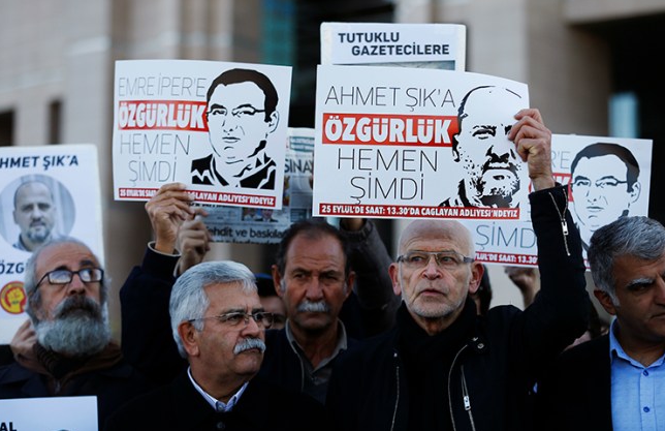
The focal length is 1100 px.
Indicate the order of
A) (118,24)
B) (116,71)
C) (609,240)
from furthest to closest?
(118,24), (116,71), (609,240)

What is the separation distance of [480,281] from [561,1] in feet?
38.4

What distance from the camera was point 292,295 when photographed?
4832 millimetres

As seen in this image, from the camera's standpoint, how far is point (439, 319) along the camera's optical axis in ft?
13.3

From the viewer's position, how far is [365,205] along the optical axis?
4.55m

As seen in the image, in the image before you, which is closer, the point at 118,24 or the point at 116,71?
the point at 116,71

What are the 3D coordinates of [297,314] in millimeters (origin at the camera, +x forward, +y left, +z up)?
(4808, 151, -434)

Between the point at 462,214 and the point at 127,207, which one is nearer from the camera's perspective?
the point at 462,214

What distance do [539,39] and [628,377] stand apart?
11.7 meters

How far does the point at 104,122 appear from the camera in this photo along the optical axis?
2006 centimetres

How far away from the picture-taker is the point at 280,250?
5.05 metres

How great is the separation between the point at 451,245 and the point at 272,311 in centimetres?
185

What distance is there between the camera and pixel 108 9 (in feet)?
67.2

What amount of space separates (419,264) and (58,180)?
2.33m

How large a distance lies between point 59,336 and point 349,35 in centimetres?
191

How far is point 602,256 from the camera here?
405cm

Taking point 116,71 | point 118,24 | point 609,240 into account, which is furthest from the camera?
point 118,24

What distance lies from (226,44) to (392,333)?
53.6 ft

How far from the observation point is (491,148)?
14.4 feet

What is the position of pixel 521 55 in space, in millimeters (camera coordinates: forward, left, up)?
(14853, -2562, 2164)

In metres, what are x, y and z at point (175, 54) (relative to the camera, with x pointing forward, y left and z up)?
(19.78, 2.84, 2.90)

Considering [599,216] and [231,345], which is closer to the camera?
[231,345]

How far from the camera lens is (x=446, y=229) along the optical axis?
4195mm
